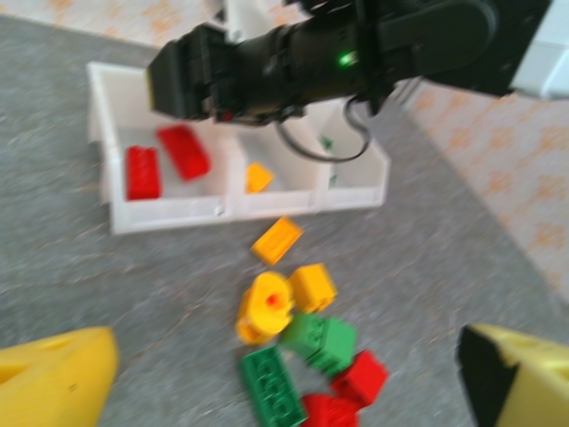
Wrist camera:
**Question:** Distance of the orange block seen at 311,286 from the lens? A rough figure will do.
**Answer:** roughly 357 millimetres

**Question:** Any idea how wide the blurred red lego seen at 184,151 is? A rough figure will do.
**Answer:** roughly 38 millimetres

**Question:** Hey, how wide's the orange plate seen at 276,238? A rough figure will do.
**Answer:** roughly 34 millimetres

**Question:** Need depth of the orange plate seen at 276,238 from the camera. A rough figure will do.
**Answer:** roughly 410 millimetres

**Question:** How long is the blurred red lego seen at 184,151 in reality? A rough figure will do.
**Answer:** roughly 62 millimetres

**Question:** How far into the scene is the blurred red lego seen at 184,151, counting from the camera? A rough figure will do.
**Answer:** roughly 383 millimetres

